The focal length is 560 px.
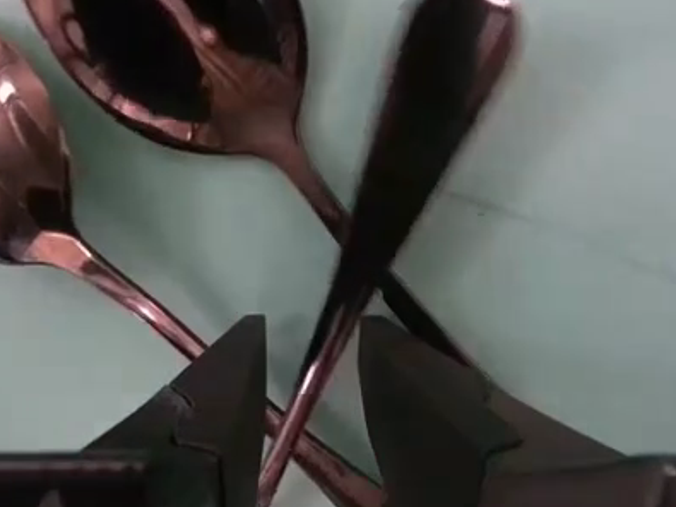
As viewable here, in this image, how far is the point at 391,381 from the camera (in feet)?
0.285

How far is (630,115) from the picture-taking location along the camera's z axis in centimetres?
9.0

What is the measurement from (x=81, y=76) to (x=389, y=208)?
2.23 inches

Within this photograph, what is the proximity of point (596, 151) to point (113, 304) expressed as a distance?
0.294ft

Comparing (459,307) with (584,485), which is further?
(459,307)

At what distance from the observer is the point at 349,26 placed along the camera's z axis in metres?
0.088

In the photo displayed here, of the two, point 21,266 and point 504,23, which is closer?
point 504,23

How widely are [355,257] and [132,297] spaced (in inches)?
1.66

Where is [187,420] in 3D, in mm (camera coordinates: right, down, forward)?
(-18, 20, 63)

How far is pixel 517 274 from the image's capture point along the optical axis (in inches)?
3.92

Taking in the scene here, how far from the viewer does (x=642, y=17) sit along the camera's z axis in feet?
0.280

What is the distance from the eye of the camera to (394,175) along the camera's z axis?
8.9 centimetres

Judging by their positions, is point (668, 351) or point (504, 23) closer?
point (504, 23)

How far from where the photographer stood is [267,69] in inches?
3.42

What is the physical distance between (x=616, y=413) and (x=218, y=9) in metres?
0.098

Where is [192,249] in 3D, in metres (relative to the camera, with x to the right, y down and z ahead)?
(-0.027, -0.001, 0.101)

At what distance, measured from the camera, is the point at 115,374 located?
0.111 meters

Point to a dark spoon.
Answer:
(421, 117)
